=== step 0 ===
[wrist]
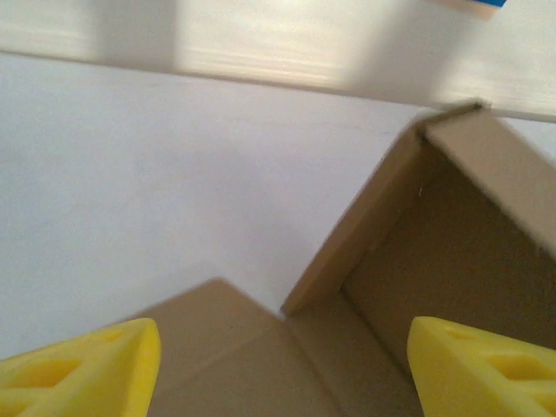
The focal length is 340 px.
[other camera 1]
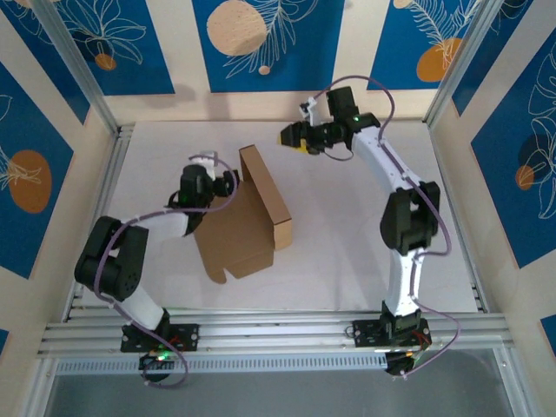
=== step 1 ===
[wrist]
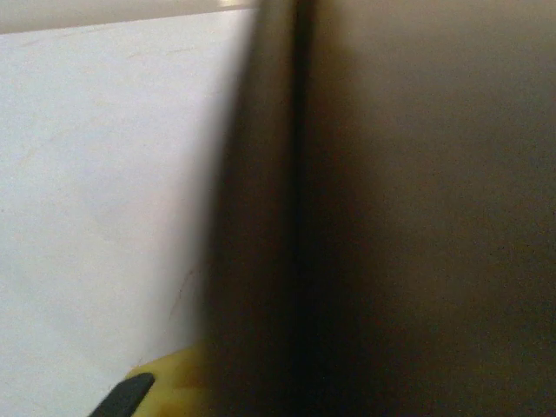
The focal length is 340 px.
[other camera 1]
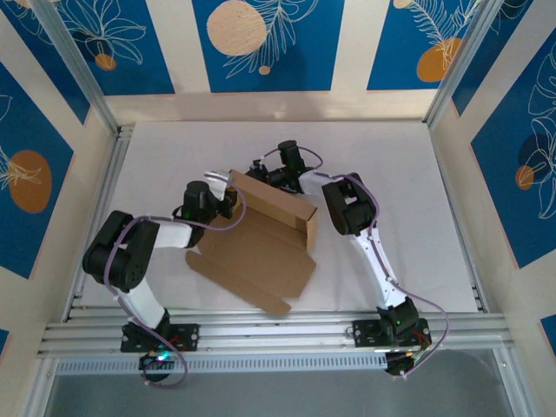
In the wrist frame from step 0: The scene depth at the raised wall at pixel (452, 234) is 0.16m.
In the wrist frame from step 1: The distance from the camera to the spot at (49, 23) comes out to 0.33m.
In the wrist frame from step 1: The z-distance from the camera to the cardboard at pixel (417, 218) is 0.22m.
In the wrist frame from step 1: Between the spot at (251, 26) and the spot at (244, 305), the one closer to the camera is the spot at (244, 305).
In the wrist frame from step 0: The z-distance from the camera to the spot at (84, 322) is 0.20m.
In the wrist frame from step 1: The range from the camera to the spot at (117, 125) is 0.25m.
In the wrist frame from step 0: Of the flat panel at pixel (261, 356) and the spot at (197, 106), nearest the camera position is the flat panel at pixel (261, 356).
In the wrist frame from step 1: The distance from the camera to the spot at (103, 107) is 0.26m.
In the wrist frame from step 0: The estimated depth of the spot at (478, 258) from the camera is 0.16m.
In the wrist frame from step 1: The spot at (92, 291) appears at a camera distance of 0.17m.
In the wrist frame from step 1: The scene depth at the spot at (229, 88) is 0.29m.
